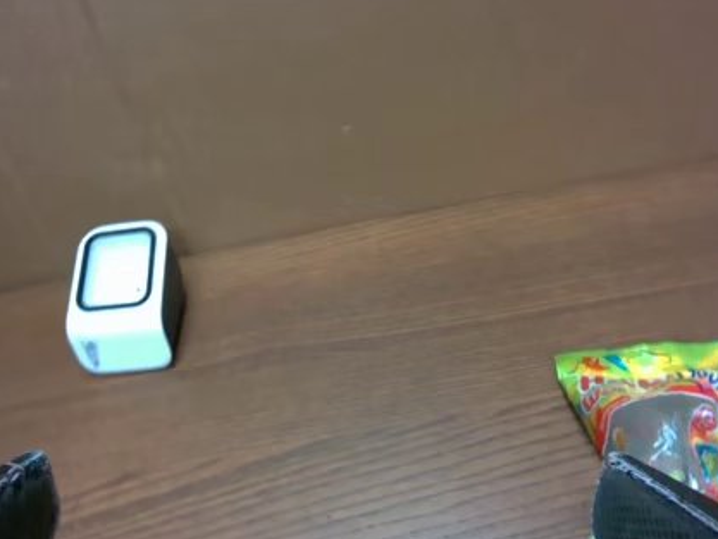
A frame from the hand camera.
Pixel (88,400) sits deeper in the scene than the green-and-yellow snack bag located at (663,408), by 5.1 inches.
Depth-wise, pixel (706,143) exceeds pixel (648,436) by 10.8 inches.
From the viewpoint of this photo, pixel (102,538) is 15.9 inches away.
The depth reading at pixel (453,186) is 24.5 inches.
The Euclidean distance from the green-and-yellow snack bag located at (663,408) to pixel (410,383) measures 7.4 inches.
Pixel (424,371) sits 19.1 inches from the camera.
